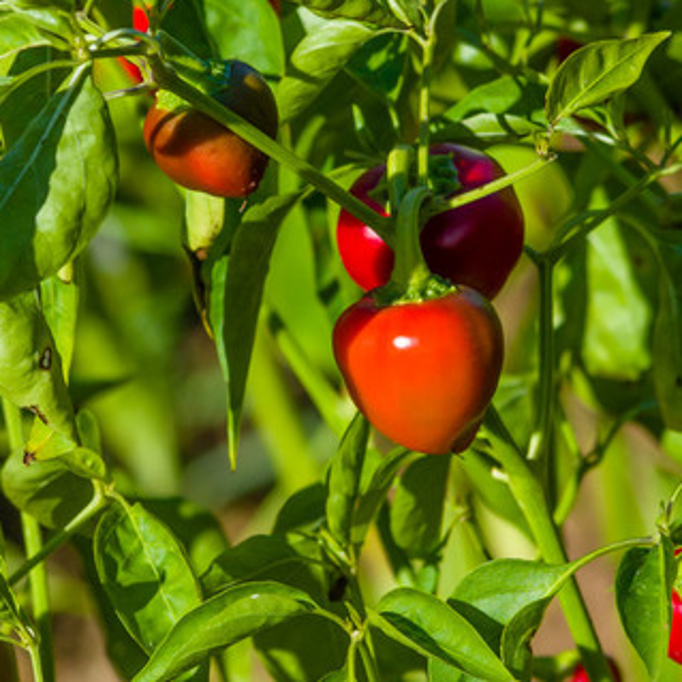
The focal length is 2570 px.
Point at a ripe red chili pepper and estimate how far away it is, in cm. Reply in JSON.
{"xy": [445, 234], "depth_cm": 44.3}
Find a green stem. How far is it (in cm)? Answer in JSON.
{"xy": [586, 644], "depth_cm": 48.1}
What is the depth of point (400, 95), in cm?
46.2
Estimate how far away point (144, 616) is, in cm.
44.7
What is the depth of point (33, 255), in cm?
38.5
